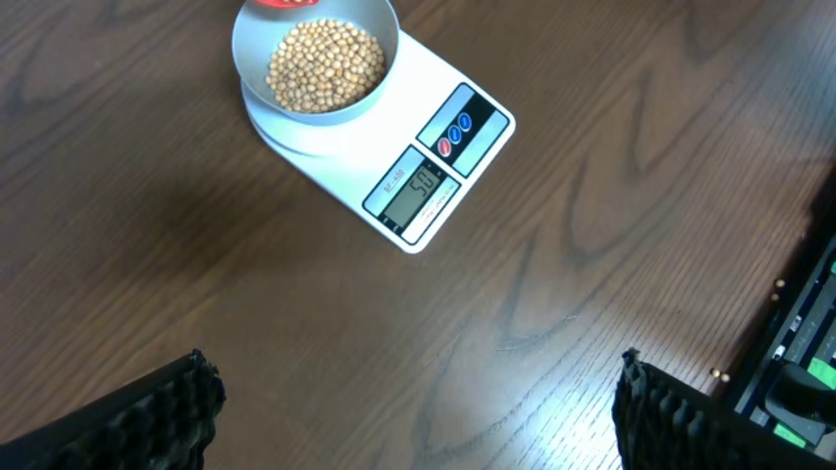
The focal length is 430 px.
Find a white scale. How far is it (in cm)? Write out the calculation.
Location: (399, 162)
Edge pixels: (320, 185), (426, 48)
Span in pixels = sqrt((426 - 320)**2 + (185 - 48)**2) = 173 px
Real span ~ 15.2 cm
Distance = focal length * real span / span in pixels = 430 * 15.2 / 173 = 37.8 cm
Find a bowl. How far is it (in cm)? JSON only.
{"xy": [265, 24], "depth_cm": 32.3}
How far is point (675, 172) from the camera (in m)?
0.387
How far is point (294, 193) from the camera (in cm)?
37.0
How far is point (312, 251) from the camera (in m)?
0.362
